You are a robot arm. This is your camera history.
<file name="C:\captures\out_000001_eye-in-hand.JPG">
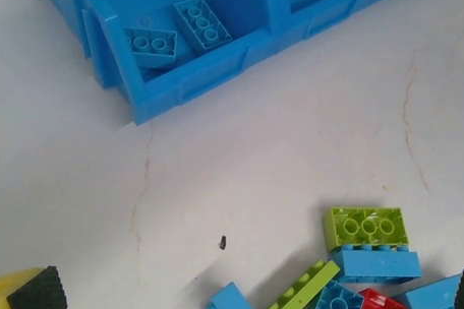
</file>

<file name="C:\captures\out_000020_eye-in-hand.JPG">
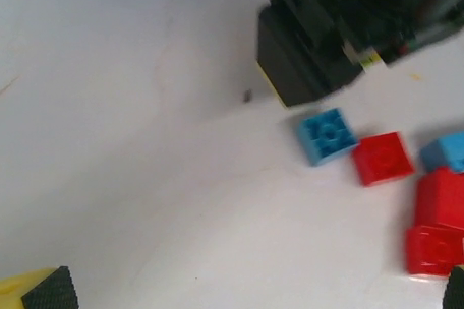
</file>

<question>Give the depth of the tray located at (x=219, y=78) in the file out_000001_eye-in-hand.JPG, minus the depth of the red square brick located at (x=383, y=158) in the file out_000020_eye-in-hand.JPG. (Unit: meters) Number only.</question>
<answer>0.080</answer>
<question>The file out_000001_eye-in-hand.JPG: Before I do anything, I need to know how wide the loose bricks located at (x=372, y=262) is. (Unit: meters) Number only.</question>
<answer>0.025</answer>
